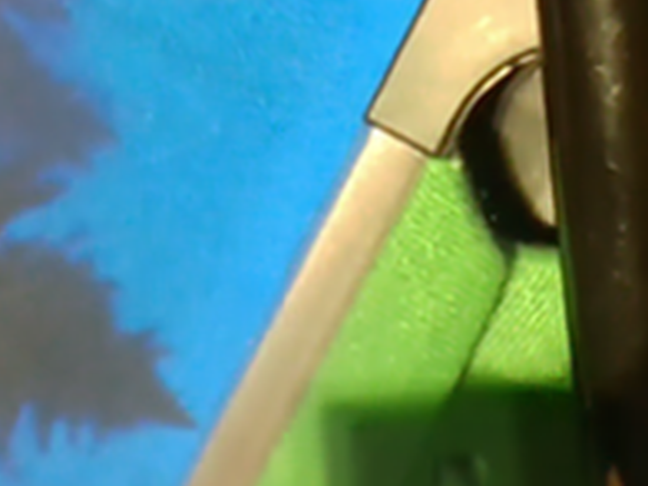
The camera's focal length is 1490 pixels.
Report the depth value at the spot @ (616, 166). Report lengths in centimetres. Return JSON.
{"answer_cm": 19.3}
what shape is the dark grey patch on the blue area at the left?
It's irregular, with jagged, spiky edges.
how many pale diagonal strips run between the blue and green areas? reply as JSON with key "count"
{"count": 1}
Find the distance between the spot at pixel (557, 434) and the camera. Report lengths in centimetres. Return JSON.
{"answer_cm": 23.2}
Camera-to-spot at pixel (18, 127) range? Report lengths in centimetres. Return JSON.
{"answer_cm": 29.0}
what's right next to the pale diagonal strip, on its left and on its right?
The blue surface is on its left and the bright green area is on its right.
